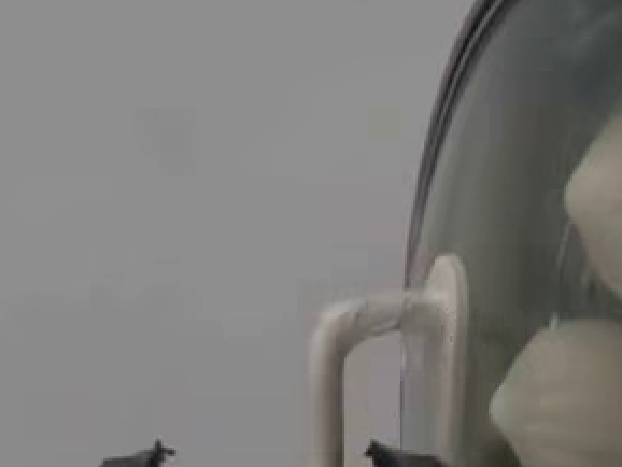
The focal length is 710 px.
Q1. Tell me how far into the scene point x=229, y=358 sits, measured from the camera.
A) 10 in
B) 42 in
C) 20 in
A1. C

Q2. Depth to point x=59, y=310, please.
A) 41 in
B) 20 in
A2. B

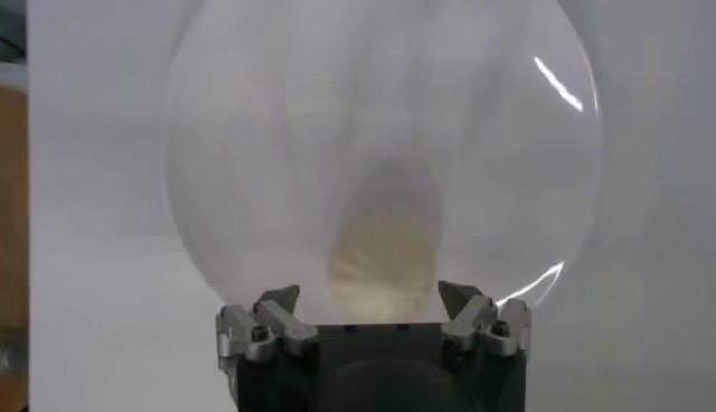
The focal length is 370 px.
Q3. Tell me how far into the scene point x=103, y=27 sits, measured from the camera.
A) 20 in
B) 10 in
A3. B

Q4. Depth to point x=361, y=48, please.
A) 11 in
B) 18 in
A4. A

